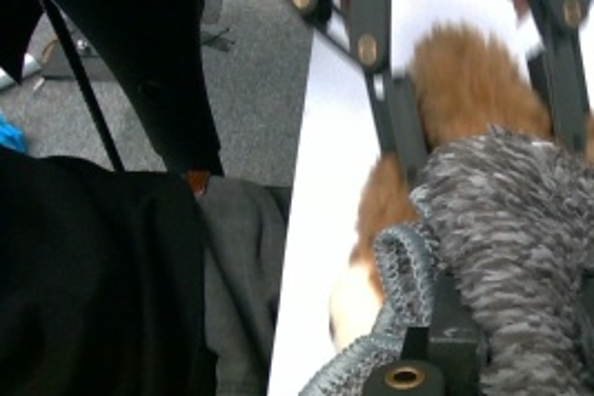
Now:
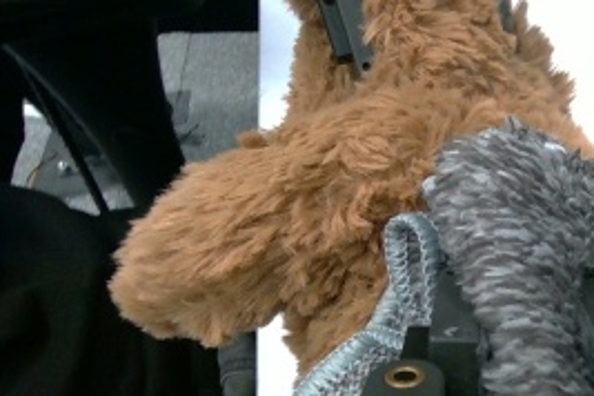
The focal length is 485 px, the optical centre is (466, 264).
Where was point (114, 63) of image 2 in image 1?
[148, 18]
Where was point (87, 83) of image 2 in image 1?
[116, 34]
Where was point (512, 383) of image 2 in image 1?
moved
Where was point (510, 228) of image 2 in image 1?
moved
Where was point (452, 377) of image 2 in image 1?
on the gripper
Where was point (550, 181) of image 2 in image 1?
moved
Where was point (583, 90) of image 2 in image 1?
out of view
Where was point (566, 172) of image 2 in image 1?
moved
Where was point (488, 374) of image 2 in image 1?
moved
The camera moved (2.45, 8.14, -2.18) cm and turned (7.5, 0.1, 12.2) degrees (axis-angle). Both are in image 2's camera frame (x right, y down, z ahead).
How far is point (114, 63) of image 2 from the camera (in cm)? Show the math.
In image 1: (148, 18)
Lens distortion: small
Without the rotation = (148, 18) rotated by (-7.5, -0.1, -12.2) degrees = (125, 160)
Disparity in y = 160 − 63 = 97 px
Pixels from centre = 160 − 264 = -104 px
Depth = (focal length × move down − pixels from centre × move ahead) / disparity = (485 × 8.14 − (-104) × (-2.18)) / 97 = (3947.9 − 226.72) / 97 = 3721.18 / 97 = 38.4 cm
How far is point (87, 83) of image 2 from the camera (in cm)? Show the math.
In image 1: (116, 34)
Lens distortion: small
Without the rotation = (116, 34) rotated by (-7.5, -0.1, -12.2) degrees = (97, 181)
Disparity in y = 181 − 83 = 98 px
Pixels from centre = 181 − 264 = -83 px
Depth = (focal length × move down − pixels from centre × move ahead) / disparity = (485 × 8.14 − (-83) × (-2.18)) / 98 = (3947.9 − 180.94) / 98 = 3766.96 / 98 = 38.4 cm
